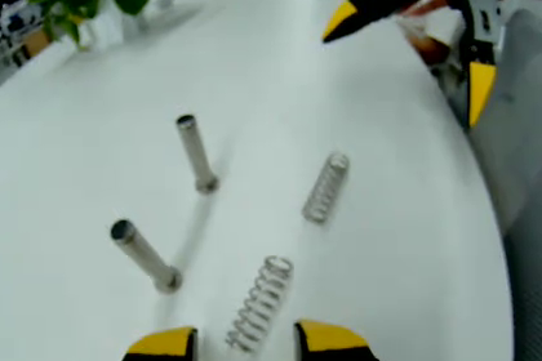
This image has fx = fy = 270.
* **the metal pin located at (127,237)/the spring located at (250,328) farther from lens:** the spring
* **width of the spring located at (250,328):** 16mm
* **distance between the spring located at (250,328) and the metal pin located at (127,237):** 76mm
